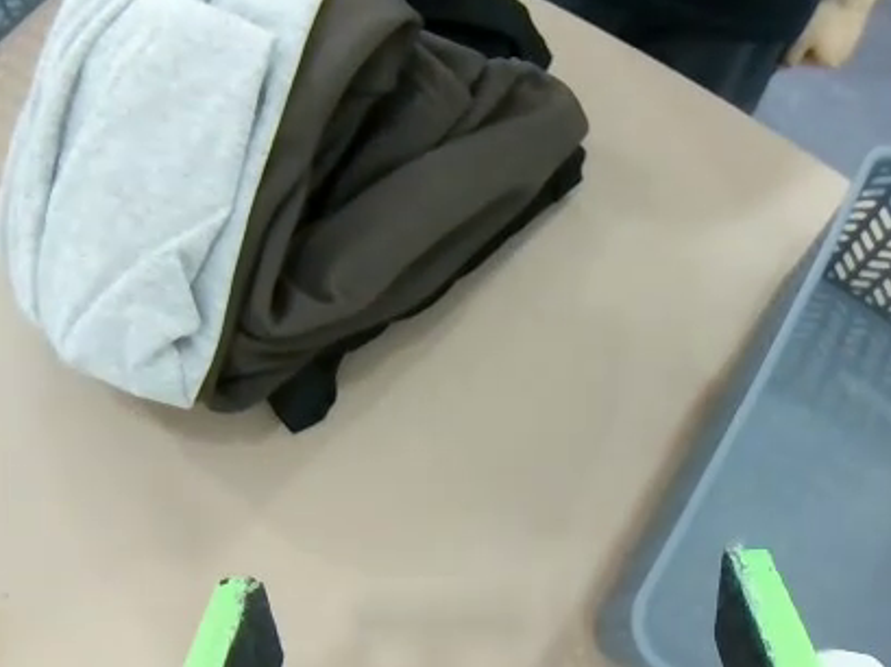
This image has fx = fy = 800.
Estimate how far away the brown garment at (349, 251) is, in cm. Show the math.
Actual size ≈ 19.6 cm
Opposite edges: (267, 395), (465, 49)
Size in the image = √((465 - 267)² + (395 - 49)²) = 399 px
Distance = focal length × actual size / size in the image = 800 × 19.6 / 399 = 39.3 cm
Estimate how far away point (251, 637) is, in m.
0.123
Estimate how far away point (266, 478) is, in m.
0.416
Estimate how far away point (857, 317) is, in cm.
49.6
